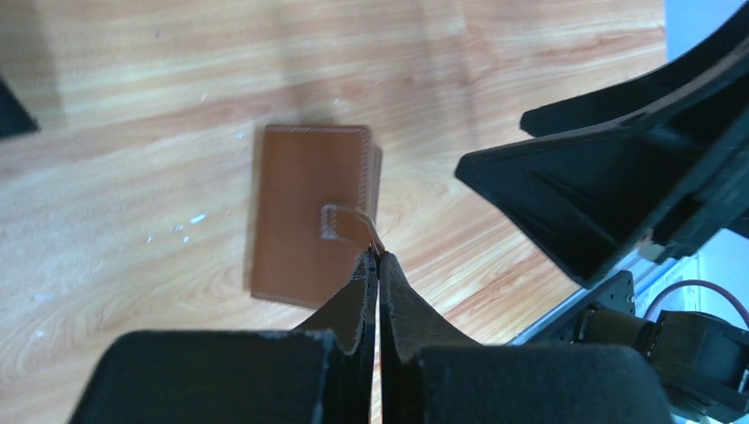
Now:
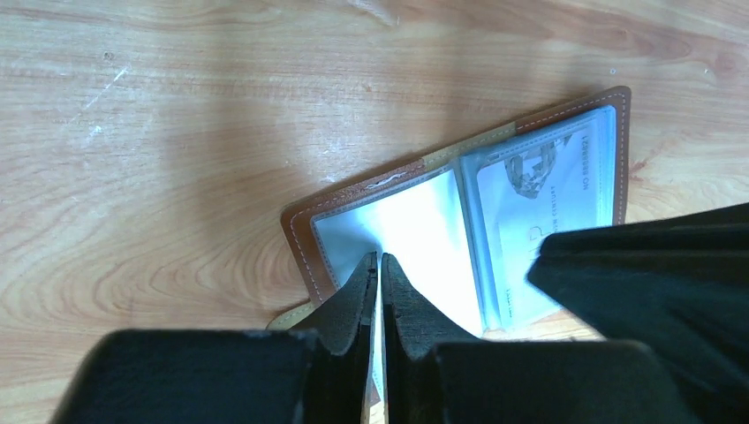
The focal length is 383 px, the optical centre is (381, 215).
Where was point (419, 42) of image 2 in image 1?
[31, 188]
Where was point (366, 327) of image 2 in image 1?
on the gripper
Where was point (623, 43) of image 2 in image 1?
[234, 115]
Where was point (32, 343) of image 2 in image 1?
out of view
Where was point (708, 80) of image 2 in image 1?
[345, 105]
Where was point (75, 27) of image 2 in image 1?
out of view
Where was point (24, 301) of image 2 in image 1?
out of view
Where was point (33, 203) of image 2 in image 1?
out of view
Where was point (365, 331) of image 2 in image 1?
on the gripper
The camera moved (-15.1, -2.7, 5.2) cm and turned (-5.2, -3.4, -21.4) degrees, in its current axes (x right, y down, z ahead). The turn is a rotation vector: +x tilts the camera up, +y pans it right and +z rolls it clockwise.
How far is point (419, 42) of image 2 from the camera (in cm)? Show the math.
Match in image 1: (31, 188)
Lens distortion: small
Without the rotation = (31, 188) rotated by (5.2, 3.4, 21.4) degrees = (101, 36)
Parallax in x = 101 − 419 = -318 px
Pixels from centre = 101 − 381 = -280 px
Depth = (focal length × move right − pixels from centre × move ahead) / parallax = (383 × (-15.1) − (-280) × 5.2) / (-318) = (-5783.3 − (-1456)) / (-318) = -4327.3 / (-318) = 13.6 cm
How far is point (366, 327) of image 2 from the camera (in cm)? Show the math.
Match in image 1: it moves with the camera, so can't triangulate
Estimated depth ≈ 8.2 cm
